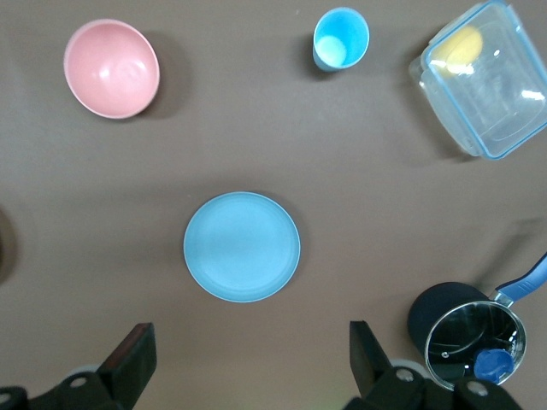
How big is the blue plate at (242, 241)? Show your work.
Physical size ≈ 20.2 cm
Edge pixels: (184, 247), (299, 247)
Size in pixels = 299 − 184 = 115 px
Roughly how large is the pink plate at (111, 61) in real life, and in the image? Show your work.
Physical size ≈ 13.7 cm
Edge pixels: (79, 100), (143, 36)
Size in pixels = √((143 − 79)² + (100 − 36)²) = 91 px
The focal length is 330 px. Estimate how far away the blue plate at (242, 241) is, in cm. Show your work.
Depth = focal length × physical size ÷ size in pixels = 330 × 20.2 ÷ 115 = 58.0 cm
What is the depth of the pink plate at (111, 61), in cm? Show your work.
Depth = focal length × physical size ÷ size in pixels = 330 × 13.7 ÷ 91 = 49.7 cm
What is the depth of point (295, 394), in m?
0.653
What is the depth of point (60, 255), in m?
0.586
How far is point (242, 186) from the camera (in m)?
0.569
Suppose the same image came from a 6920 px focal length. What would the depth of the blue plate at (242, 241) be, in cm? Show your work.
Depth = focal length × physical size ÷ size in pixels = 6920 × 20.2 ÷ 115 = 1215.5 cm
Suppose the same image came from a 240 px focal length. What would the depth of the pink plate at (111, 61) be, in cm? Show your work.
Depth = focal length × physical size ÷ size in pixels = 240 × 13.7 ÷ 91 = 36.1 cm
